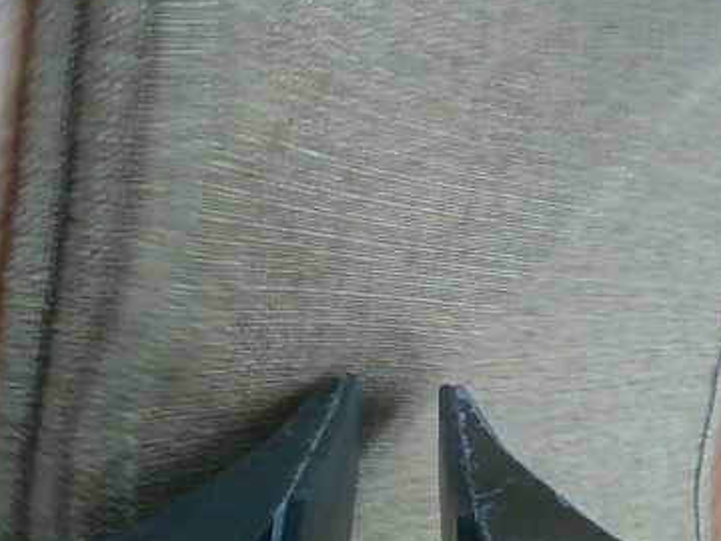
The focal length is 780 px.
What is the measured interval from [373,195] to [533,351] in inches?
2.66

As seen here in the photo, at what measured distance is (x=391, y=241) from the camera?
0.512ft

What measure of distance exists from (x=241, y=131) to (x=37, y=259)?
3.7 centimetres

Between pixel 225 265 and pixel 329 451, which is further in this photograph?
pixel 225 265

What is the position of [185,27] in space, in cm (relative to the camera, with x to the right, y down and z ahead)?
(-2.6, -3.7, 12.1)

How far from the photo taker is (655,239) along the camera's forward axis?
0.225 metres

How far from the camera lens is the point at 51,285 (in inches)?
4.54

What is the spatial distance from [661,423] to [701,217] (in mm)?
68

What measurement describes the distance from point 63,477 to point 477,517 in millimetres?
67

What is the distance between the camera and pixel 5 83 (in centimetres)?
11.0

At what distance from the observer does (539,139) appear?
183 millimetres

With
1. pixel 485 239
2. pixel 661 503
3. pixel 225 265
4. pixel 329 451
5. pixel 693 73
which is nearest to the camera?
pixel 329 451

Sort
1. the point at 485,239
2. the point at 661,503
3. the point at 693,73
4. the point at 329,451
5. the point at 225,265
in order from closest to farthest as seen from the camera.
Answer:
the point at 329,451
the point at 225,265
the point at 485,239
the point at 693,73
the point at 661,503

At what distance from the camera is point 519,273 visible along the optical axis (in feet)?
0.604

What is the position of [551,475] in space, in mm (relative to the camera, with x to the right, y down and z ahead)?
(52, 55, 207)

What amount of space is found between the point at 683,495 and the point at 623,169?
0.127 m

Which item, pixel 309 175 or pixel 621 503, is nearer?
pixel 309 175

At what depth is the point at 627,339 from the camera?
223mm

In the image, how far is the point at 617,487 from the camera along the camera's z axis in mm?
232

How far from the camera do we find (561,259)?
19.5 cm

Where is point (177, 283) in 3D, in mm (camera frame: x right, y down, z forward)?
(-29, 2, 126)

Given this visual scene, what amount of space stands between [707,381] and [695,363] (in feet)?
0.046

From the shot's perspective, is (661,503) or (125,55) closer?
(125,55)
